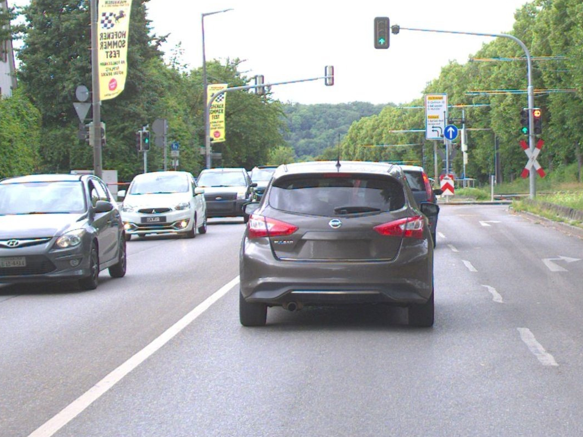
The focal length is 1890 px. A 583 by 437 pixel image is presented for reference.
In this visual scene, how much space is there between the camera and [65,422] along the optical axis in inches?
438

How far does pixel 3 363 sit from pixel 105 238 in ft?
31.2

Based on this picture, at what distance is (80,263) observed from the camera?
24.0 metres

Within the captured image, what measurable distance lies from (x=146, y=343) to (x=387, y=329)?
7.71ft

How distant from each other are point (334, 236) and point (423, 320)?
1164mm

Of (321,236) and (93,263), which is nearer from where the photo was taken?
(321,236)

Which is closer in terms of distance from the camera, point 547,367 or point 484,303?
point 547,367

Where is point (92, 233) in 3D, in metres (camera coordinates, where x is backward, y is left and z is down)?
(-24.27, 2.53, 0.19)

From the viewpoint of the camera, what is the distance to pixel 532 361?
14395 mm

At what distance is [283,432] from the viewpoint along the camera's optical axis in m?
10.5

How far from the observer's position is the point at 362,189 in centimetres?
1671

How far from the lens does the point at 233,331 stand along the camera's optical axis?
17.0m

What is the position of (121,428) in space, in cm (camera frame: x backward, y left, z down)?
(-1079, 96, 118)

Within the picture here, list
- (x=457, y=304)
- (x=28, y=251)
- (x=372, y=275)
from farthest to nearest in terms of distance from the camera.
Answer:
(x=28, y=251) > (x=457, y=304) > (x=372, y=275)

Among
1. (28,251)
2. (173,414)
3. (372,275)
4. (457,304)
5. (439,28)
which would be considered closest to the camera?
(173,414)

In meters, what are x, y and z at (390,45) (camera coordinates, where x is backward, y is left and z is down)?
(-61.08, -3.22, -5.55)

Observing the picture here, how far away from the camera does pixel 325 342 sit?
52.0 ft

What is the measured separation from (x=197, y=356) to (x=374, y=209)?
245cm

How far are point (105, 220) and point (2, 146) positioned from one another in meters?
28.6

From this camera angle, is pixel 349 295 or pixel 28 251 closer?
pixel 349 295

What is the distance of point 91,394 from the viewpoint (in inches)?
491

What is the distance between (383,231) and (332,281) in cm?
62

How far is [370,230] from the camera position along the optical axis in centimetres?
1631
